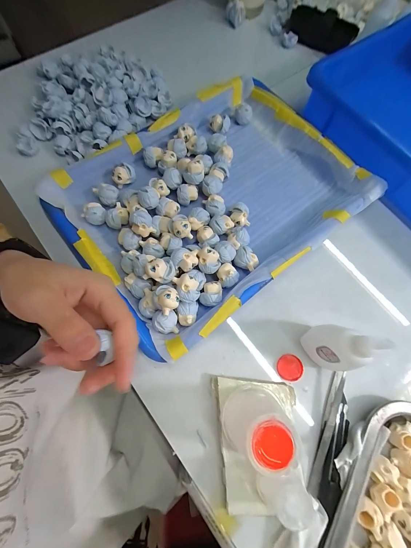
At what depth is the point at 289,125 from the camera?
31.8 centimetres

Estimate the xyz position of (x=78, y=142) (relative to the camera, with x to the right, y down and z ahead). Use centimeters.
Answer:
(-16.4, -16.9, 29.8)

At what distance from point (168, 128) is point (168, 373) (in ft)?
0.960

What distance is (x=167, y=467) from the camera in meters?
0.321

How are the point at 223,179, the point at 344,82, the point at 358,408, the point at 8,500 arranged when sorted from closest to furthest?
the point at 8,500, the point at 358,408, the point at 223,179, the point at 344,82

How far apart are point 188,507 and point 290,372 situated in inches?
18.66

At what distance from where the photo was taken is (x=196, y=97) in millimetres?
308

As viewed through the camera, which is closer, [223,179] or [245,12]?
[223,179]

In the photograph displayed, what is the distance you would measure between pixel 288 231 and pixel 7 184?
35.5cm

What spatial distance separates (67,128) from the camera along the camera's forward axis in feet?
0.995

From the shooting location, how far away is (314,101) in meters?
0.328

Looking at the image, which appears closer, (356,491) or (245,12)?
(356,491)

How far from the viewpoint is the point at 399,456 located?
210 mm

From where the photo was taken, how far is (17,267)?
0.167 m

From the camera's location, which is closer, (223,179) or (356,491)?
(356,491)

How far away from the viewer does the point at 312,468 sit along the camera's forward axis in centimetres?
21.2

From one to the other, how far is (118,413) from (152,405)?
4.01 inches

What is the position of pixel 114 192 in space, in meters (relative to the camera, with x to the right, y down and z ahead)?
(-0.107, -0.096, 0.272)

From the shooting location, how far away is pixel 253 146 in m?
0.316

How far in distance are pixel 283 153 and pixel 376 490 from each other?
377 millimetres

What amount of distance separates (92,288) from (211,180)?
17.9cm

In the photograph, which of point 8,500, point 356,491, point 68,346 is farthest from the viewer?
point 356,491

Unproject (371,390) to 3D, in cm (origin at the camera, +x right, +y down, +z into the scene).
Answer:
(17.0, 12.0, 23.8)
